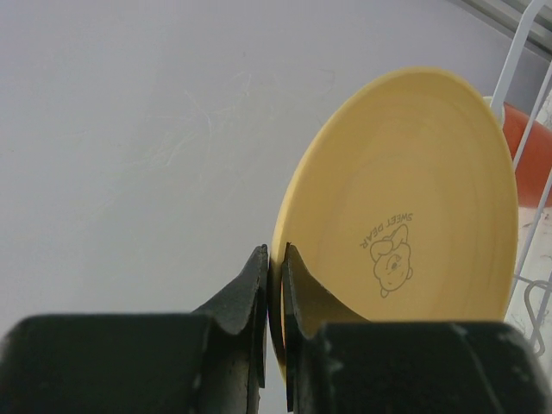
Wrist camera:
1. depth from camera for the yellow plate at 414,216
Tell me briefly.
Estimated at 20.0 cm.
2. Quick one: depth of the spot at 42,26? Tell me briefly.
Roughly 33.7 cm.
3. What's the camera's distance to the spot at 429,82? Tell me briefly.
Approximately 16.7 cm.
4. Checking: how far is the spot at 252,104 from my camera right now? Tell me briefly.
About 37.9 cm.
